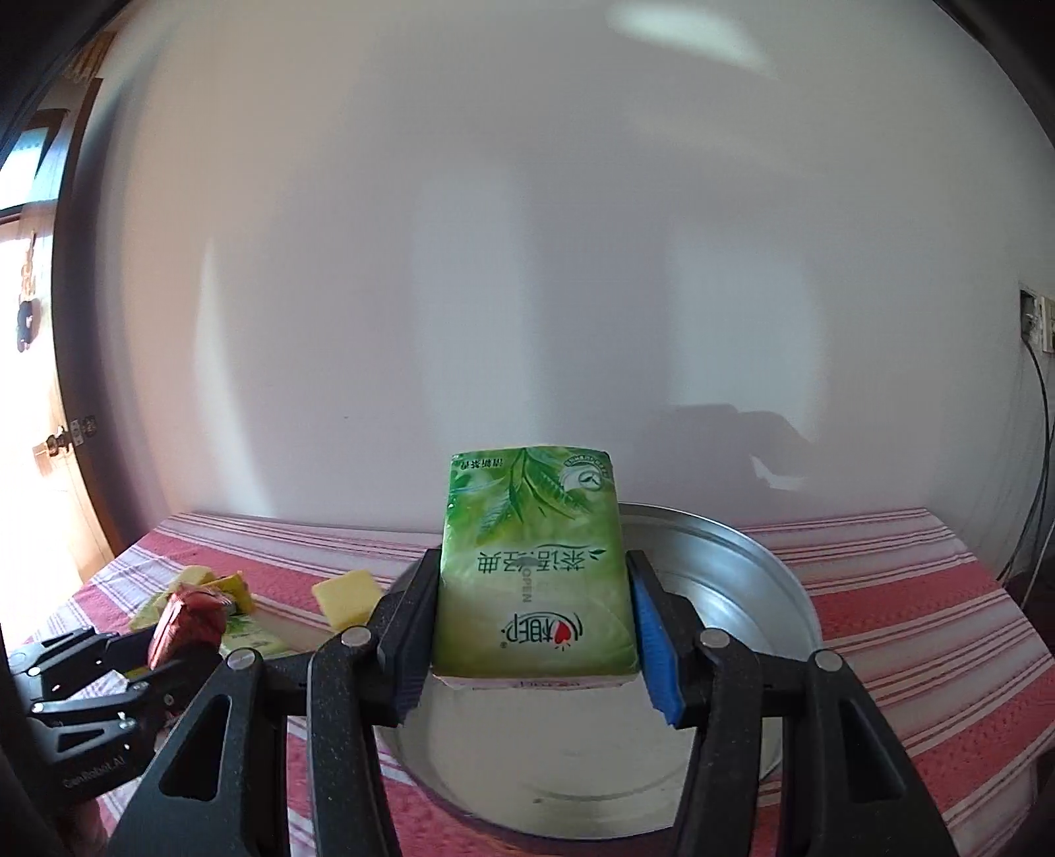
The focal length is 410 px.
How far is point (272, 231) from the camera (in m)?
0.341
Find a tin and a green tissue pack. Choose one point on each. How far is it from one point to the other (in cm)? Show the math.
Tin: at (759, 594), depth ~ 21.8 cm
Green tissue pack: at (535, 574), depth ~ 10.0 cm
Gap across the image ~ 15.5 cm
Depth gap = 21.8 - 10.0 = 11.8 cm
Distance = sqrt(gap across the image**2 + depth gap**2) = sqrt(15.5**2 + 11.8**2) = 19.5 cm
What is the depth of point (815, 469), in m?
0.340
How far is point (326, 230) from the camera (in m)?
0.334
